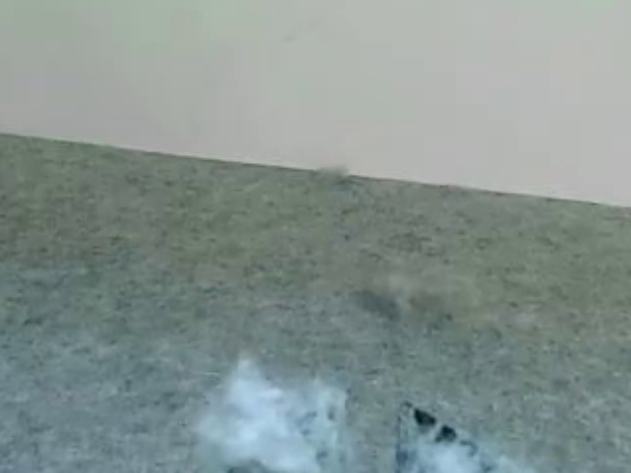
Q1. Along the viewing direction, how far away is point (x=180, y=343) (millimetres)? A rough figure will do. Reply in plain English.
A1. That's 337 millimetres.

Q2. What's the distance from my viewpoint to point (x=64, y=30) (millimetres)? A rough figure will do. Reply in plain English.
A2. Estimated at 438 millimetres.

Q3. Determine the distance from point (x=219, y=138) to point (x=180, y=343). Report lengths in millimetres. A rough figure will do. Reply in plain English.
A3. Looks like 154 millimetres.

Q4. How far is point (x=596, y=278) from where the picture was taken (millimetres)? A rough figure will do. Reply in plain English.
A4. It's roughly 409 millimetres from the lens.

